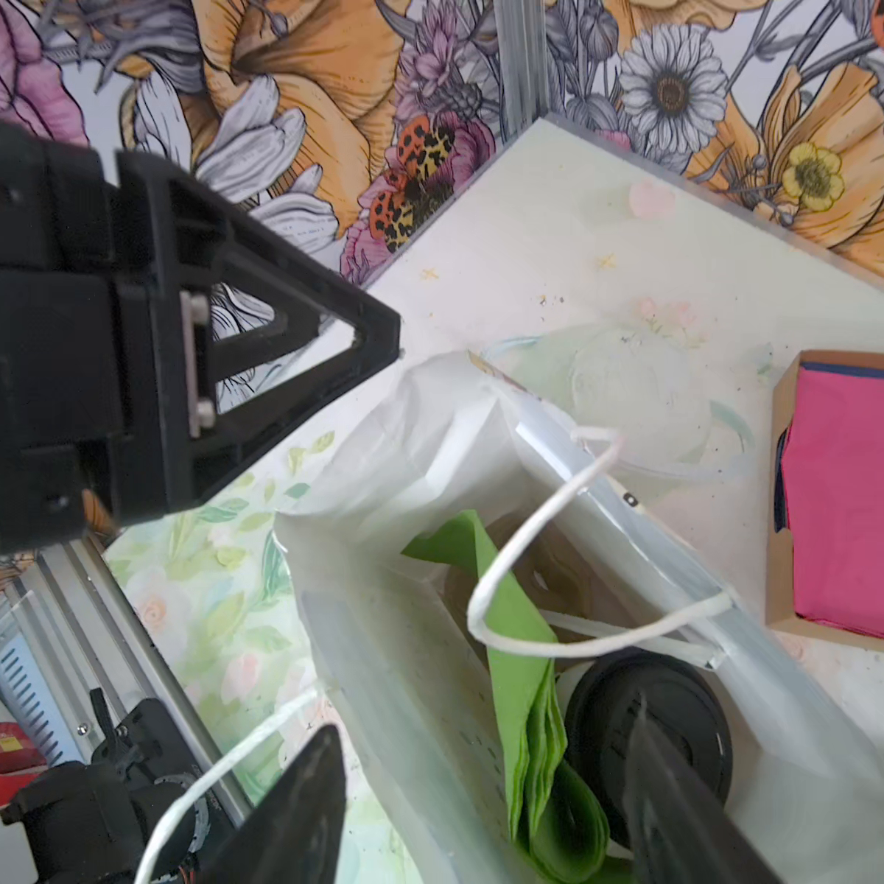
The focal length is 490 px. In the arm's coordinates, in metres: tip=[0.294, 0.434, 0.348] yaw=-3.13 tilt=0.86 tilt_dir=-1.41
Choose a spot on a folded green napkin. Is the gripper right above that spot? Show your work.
Folded green napkin: pixel (519, 690)
Spot straight below the gripper: (521, 720)
Gap right in the image ≈ -0.001 m
Gap up in the image ≈ 0.009 m
Image right, in the arm's axes = (cos(yaw), sin(yaw)) = (cos(-3.13), sin(-3.13)) = (-1.000, -0.012)
Image up, in the arm's axes = (-sin(yaw), cos(yaw)) = (0.012, -1.000)
Move = gap right × image right + gap up × image up = -0.001 × (-1.000, -0.012) + 0.009 × (0.012, -1.000) = (0.001, -0.009) m
Target = tip + move = (0.294, 0.434) + (0.001, -0.009) = (0.295, 0.425) m
Length of the move = √(0.001² + (-0.009)²) = 0.009 m
Lined up (within 0.02 m)? 0.009 < 0.02, so yes
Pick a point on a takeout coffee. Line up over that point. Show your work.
Takeout coffee: pixel (680, 699)
Spot straight below the gripper: (521, 720)
Gap right in the image ≈ 0.069 m
Gap up in the image ≈ 0.003 m
Image right, in the arm's axes = (cos(yaw), sin(yaw)) = (cos(-3.13), sin(-3.13)) = (-1.000, -0.012)
Image up, in the arm's axes = (-sin(yaw), cos(yaw)) = (0.012, -1.000)
Move = gap right × image right + gap up × image up = 0.069 × (-1.000, -0.012) + 0.003 × (0.012, -1.000) = (-0.069, -0.004) m
Target = tip + move = (0.294, 0.434) + (-0.069, -0.004) = (0.225, 0.430) m
Length of the move = √((-0.069)² + (-0.004)²) = 0.069 m
Lined up before moving (within 0.02 m)? 0.069 ≥ 0.02, so no
